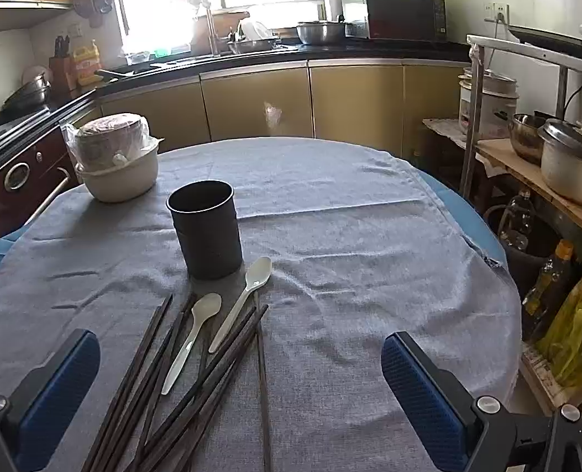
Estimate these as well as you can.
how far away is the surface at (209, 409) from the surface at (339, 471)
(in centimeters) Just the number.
12.8
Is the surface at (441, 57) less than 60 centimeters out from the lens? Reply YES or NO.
NO
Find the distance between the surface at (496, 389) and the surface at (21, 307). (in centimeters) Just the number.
59.7
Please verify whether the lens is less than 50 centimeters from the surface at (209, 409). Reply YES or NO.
YES
